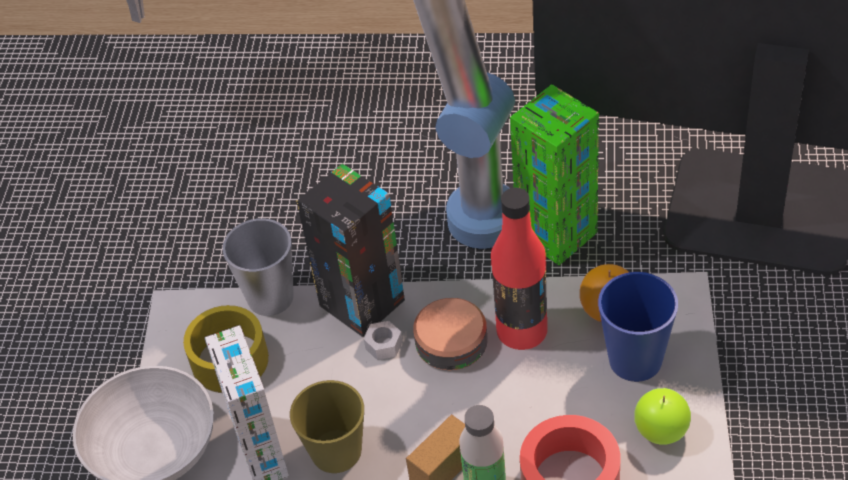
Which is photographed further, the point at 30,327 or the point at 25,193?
the point at 25,193

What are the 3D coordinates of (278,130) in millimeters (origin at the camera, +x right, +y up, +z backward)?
(-195, 147, -1998)

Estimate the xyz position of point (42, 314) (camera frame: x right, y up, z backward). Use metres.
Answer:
(-0.468, -0.091, -1.824)

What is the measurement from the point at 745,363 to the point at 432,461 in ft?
1.266

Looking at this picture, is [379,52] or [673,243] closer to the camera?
[673,243]

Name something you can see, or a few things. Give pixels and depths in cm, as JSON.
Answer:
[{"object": "cup", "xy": [637, 313], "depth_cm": 169.2}]

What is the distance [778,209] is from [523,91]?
0.403 metres

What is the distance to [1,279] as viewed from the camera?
1.866 meters

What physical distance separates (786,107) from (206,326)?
71.0cm

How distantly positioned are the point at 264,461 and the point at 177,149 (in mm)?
551

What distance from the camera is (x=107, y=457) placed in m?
1.665

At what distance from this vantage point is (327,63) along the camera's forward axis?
2076mm

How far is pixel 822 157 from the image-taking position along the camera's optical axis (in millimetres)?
1887

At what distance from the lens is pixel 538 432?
1.597 m

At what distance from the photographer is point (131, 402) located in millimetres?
1702

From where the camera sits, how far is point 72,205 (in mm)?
1939

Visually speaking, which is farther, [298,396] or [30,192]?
[30,192]

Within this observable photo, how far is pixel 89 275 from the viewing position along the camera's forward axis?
6.099 ft
